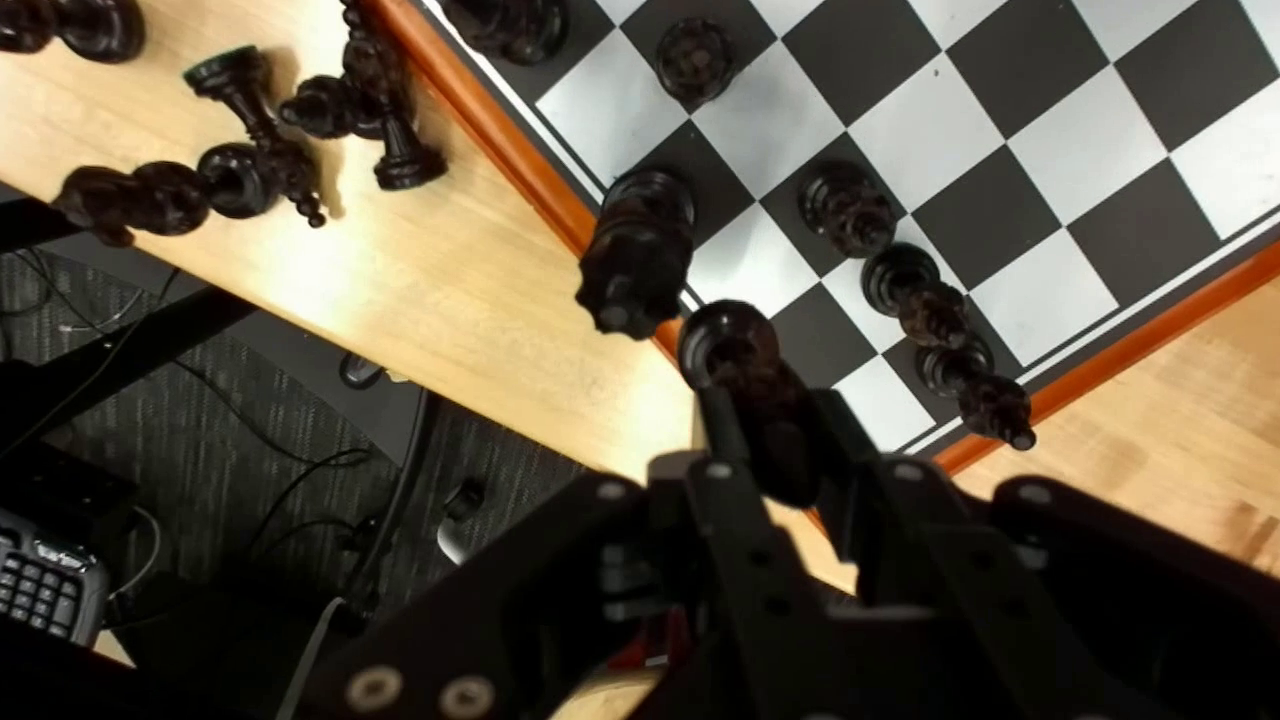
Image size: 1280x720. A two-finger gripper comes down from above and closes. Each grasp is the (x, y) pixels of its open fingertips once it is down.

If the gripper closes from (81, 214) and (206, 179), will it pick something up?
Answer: Yes

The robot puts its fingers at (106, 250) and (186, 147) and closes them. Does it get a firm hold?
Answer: Yes

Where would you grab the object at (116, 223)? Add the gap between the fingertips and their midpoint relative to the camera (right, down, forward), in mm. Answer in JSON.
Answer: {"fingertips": [[98, 102], [189, 284]], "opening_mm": 63, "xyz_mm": [-170, -56, 252]}

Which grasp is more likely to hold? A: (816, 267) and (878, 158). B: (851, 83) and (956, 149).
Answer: A

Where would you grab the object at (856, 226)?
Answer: [[793, 186], [898, 241]]

